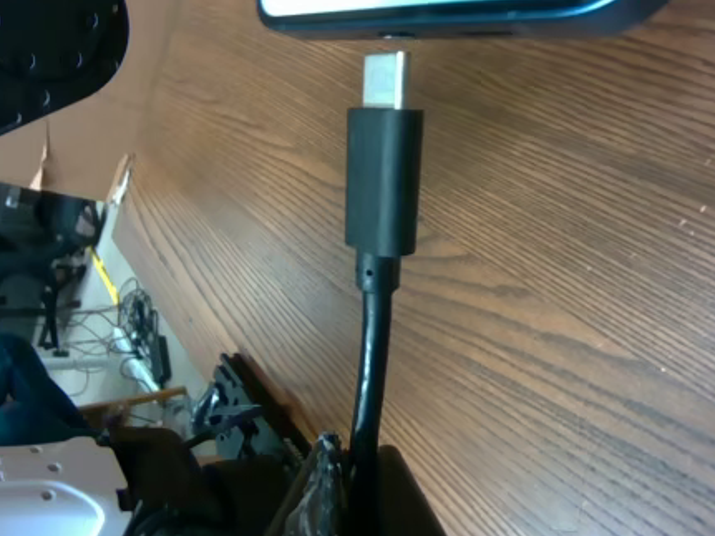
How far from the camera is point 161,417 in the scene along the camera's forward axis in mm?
2653

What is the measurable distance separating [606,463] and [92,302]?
3.867 m

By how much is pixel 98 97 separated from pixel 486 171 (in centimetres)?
64.4

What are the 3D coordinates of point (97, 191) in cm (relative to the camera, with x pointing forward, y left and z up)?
(85.0, 40.7, 11.9)

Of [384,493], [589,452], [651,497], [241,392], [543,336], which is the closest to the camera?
[384,493]

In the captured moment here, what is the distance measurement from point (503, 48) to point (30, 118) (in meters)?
0.280

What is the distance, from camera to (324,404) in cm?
43.9

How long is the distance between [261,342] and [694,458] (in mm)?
366

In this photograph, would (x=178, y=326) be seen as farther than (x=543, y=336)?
Yes

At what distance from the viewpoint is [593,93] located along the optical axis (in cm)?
30.2

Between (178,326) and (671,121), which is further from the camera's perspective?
(178,326)

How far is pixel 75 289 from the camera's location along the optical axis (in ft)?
11.961

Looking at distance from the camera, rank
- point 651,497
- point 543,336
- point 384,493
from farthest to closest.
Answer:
1. point 543,336
2. point 651,497
3. point 384,493

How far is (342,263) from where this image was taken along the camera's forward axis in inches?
17.33

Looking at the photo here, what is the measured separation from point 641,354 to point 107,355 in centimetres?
362.4

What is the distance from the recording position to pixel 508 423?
318mm

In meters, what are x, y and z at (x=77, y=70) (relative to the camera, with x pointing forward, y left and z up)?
(0.180, 0.093, 0.065)

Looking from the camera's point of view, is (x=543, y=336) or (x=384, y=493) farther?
(x=543, y=336)

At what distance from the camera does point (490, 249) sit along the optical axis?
340 millimetres

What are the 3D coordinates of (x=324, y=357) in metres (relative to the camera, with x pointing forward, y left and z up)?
(0.444, 0.027, -0.074)

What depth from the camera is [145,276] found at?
0.739 m

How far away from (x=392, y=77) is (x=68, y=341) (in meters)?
4.089

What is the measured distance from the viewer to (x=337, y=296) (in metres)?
0.441
